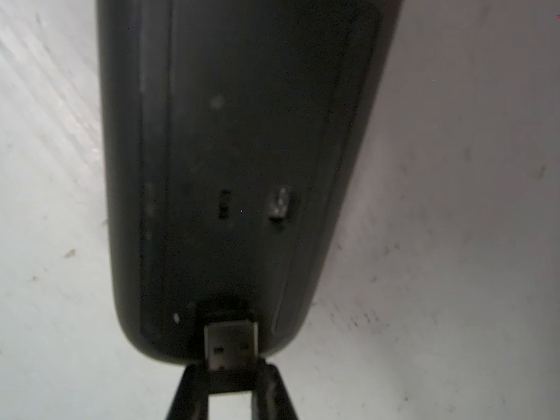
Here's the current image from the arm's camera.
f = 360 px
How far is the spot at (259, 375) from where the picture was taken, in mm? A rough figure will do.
approx. 84 mm
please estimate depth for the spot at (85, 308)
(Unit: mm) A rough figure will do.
approx. 106 mm
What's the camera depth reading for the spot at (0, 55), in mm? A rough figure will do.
approx. 70 mm
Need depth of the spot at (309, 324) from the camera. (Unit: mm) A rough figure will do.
approx. 127 mm
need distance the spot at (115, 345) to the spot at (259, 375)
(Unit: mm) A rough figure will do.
approx. 58 mm
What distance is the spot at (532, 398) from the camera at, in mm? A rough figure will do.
approx. 172 mm
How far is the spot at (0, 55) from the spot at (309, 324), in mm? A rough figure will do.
approx. 114 mm
